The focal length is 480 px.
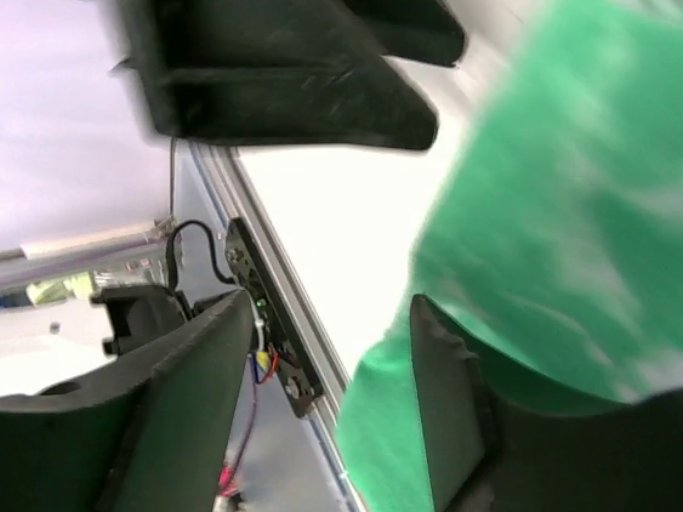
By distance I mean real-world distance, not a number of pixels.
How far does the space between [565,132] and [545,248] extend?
1.44 inches

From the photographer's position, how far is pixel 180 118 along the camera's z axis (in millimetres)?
143

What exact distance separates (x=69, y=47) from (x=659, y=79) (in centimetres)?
54.2

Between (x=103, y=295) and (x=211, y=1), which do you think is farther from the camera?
(x=103, y=295)

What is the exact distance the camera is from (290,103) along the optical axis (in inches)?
5.51

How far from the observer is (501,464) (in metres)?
0.065

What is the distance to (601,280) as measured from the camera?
0.466ft

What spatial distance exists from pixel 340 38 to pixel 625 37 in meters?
0.078

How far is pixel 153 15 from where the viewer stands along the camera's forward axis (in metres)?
0.124

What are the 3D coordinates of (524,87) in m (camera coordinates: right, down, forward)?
(0.059, -0.054, 0.151)

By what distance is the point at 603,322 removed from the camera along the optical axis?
0.144 metres

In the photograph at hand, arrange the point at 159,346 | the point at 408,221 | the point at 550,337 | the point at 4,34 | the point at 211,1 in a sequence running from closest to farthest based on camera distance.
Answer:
1. the point at 159,346
2. the point at 211,1
3. the point at 550,337
4. the point at 408,221
5. the point at 4,34

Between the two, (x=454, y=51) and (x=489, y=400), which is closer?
(x=489, y=400)

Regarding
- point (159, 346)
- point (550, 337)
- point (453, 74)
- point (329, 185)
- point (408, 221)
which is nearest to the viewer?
point (159, 346)

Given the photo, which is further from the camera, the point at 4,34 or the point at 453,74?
the point at 4,34

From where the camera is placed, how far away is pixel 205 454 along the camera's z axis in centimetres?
10.5

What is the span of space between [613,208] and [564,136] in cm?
2.6

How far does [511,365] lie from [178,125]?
114mm

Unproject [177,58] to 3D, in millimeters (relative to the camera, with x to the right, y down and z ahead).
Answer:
(-47, -56, 135)

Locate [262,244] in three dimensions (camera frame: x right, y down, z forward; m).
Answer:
(-0.072, -0.011, 0.436)

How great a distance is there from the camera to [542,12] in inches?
5.79

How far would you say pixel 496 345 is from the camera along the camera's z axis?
0.585 ft

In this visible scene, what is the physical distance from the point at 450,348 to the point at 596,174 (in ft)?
0.256
